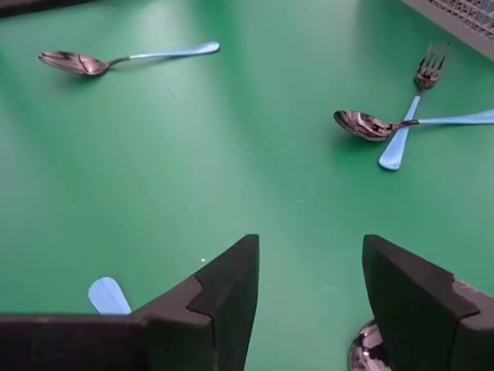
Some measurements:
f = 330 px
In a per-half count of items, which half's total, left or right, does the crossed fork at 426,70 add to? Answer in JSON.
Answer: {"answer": "right"}
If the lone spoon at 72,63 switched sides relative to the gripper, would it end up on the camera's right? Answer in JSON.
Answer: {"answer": "yes"}
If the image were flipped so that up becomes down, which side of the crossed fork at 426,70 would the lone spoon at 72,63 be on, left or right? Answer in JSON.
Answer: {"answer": "left"}
